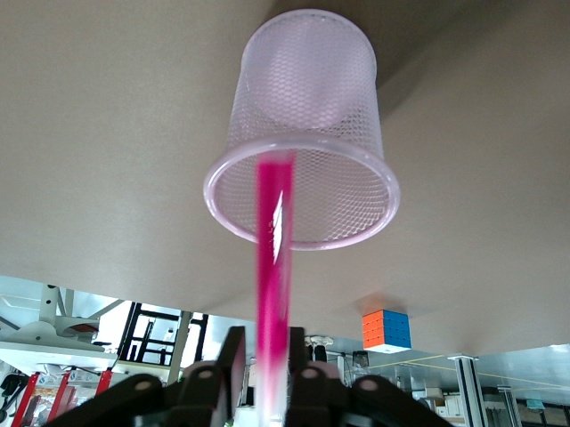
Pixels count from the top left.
1. If I drew a straight line from point (207, 221) to point (295, 56), how long would it be? I need it in centimeters. Roughly is fine. Answer in a sentence.
The Euclidean distance from point (207, 221) to point (295, 56) measures 25 cm.
2. Tell me which of point (517, 272) and point (102, 157) sits nearer to the lens. Answer in a sentence.
Looking at point (517, 272) and point (102, 157), the camera sits closer to point (102, 157).
3. How far off is the slim magenta-pink marker @ (275, 267) from point (515, 39)? I need it in centimeters. Roughly is fine. Answer in a sentence.
Going straight from point (515, 39) to the slim magenta-pink marker @ (275, 267) covers 17 cm.
